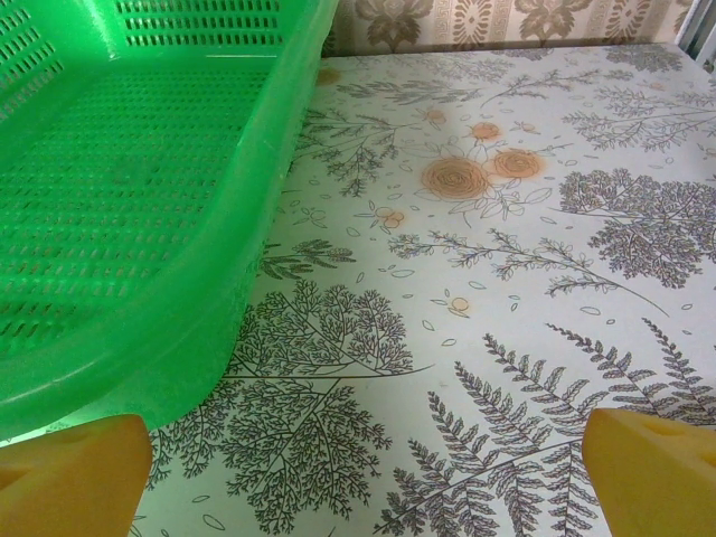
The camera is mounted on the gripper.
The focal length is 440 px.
- is the point at <540, 220> behind the point at <653, 293> depth-wise
(yes/no)
- Yes.
- What's the depth of the point at <384, 38> in this frame? Answer in a sentence.
- The distance from the camera to the point at <384, 38> is 0.402 metres.
- Report the depth value at the point at <250, 92>. Answer in a sentence.
- The point at <250, 92> is at a depth of 0.327 metres.
- What's the front-to-back distance from the point at <310, 401> to the point at <295, 303>, relative to the camera? Answer in a sentence.
- The additional distance from the camera to the point at <295, 303>, beyond the point at <310, 401>, is 0.031 metres.
- From the point at <295, 303>, how far is the point at <540, 220>? Answer in a sentence.
- The distance of the point at <295, 303> from the point at <540, 220> is about 0.139 metres.
